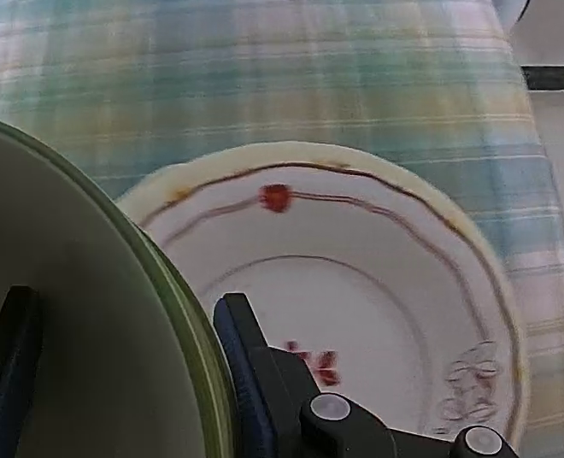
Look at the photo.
What's the straight distance from point column 504, row 220 over to point column 358, row 10? Measure in mm. A rough figure will do. Tell me briefly.
Approximately 151 millimetres.
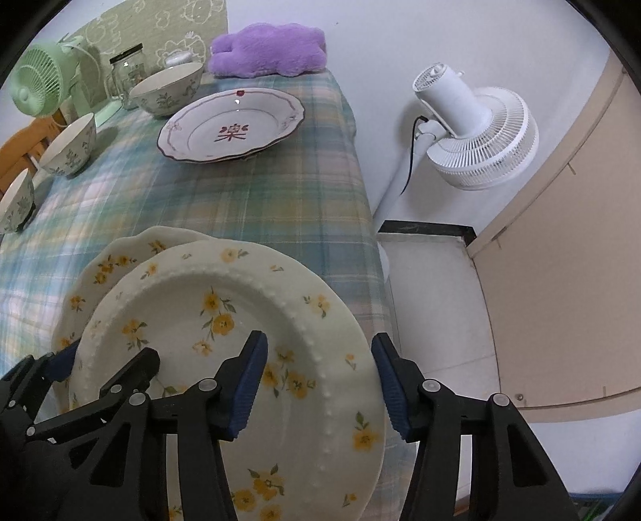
What's the straight distance from point column 348, row 304 over to point column 484, row 374? Measure in mm. A rough figure will do. Tell me briefly.
Approximately 1068 millimetres.
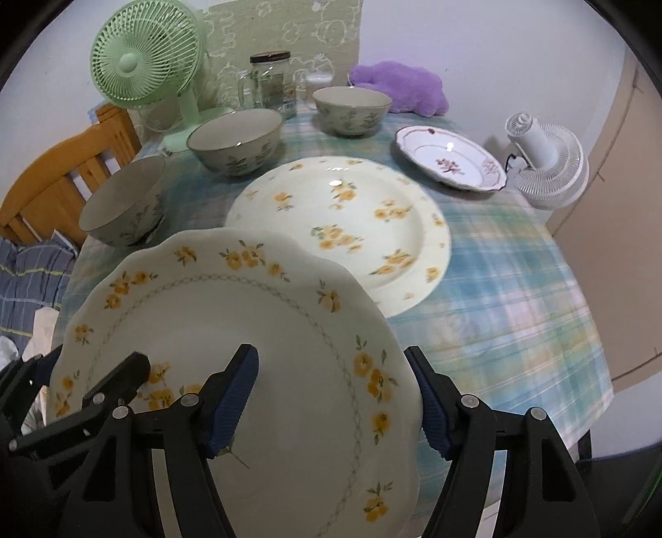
What's the straight distance from point column 372, row 410 over to point column 539, row 225? Measure in mm. A rough figure will do. Tell me briefly.
Approximately 377 millimetres.
